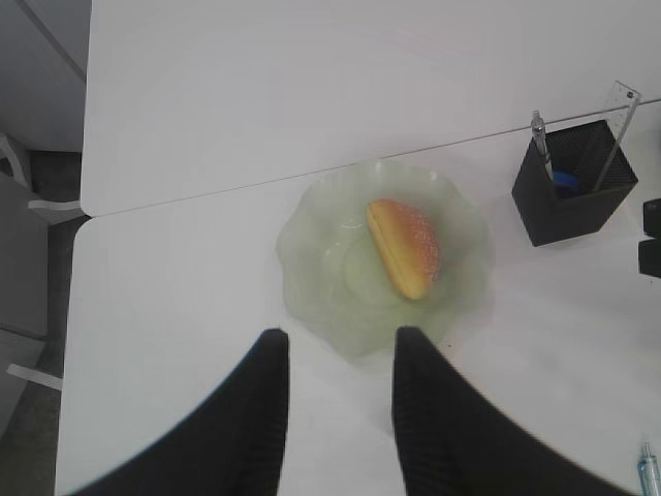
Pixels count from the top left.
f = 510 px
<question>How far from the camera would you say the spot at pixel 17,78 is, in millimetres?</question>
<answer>Roughly 1170 millimetres.</answer>
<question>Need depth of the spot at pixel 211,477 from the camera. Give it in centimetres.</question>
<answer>That's 6.4 centimetres.</answer>
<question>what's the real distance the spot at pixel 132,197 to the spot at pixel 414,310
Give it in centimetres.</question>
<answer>They're about 39.4 centimetres apart.</answer>
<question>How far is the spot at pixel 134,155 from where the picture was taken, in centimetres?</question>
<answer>The spot at pixel 134,155 sits about 69.7 centimetres away.</answer>
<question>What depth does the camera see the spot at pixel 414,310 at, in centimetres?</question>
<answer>Around 53.8 centimetres.</answer>
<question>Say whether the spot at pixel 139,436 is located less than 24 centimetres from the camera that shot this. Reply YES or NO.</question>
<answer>NO</answer>
